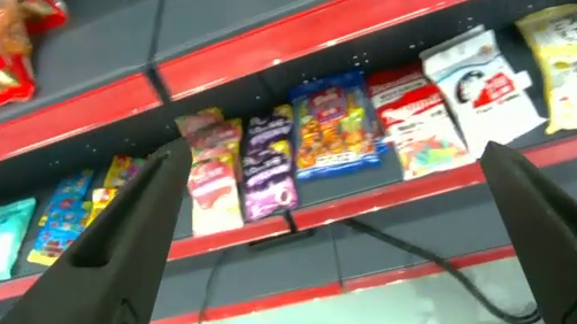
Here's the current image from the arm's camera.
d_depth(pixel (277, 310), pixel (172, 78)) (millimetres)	734
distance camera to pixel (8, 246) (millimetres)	925
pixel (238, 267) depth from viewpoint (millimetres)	1159
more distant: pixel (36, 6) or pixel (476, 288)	pixel (476, 288)
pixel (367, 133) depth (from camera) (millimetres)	733
